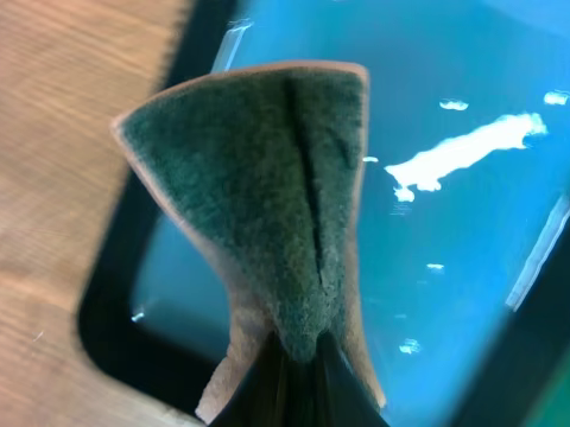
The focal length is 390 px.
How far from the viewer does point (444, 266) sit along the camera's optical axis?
178 millimetres

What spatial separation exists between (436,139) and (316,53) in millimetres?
66

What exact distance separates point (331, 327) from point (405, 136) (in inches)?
4.48

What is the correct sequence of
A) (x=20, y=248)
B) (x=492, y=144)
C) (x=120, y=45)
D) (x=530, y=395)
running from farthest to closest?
1. (x=20, y=248)
2. (x=120, y=45)
3. (x=492, y=144)
4. (x=530, y=395)

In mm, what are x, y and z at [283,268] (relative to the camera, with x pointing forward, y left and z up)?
(86, 0, -12)

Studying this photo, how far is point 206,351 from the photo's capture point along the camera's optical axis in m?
0.20

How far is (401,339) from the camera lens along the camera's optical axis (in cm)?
18.7

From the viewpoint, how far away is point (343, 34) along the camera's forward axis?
6.71 inches

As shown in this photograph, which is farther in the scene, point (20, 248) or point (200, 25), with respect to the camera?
point (20, 248)

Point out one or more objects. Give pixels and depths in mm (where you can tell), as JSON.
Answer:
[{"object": "green sponge", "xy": [276, 202]}, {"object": "navy tray", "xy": [109, 320], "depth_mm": 186}]

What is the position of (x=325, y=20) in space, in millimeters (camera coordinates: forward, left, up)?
(171, -18, 86)

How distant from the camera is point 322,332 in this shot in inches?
3.37

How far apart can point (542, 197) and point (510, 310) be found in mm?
54

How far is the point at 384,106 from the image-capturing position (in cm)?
17.3

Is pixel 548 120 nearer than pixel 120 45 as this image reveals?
Yes

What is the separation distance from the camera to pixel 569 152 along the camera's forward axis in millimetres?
164

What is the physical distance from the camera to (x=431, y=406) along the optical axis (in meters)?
0.19

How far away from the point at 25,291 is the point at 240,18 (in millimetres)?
186
